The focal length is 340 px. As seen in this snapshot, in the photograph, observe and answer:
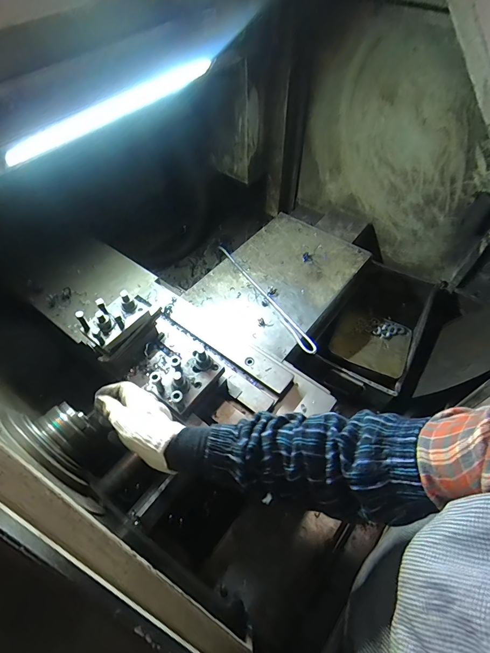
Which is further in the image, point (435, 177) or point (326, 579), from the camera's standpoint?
point (435, 177)

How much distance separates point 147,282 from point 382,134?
2.215ft

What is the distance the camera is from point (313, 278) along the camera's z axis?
83.9 cm

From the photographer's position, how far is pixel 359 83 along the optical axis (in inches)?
32.10

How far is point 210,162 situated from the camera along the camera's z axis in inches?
41.74

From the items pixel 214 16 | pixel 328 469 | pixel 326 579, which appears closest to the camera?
pixel 328 469

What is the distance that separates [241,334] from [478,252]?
2.091 feet

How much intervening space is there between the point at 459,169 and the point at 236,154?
56.5cm

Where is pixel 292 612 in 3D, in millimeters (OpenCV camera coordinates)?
(89, 535, 641)

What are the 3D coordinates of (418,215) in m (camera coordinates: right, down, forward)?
(0.468, -0.301, 0.927)

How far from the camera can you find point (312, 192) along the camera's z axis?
112.2cm

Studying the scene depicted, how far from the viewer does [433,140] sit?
0.767 metres

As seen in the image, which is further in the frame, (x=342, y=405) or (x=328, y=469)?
(x=342, y=405)

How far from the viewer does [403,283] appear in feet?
3.290

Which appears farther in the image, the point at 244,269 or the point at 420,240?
the point at 420,240

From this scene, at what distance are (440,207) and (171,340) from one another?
2.442ft

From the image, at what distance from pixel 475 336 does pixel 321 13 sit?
0.757 meters

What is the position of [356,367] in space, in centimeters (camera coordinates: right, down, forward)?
(26.4, 9.8, 81.3)

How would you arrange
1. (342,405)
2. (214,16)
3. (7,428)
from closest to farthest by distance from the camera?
1. (7,428)
2. (214,16)
3. (342,405)

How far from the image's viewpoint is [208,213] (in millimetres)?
1217

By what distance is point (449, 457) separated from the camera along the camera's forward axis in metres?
0.262

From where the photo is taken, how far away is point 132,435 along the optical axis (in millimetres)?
408
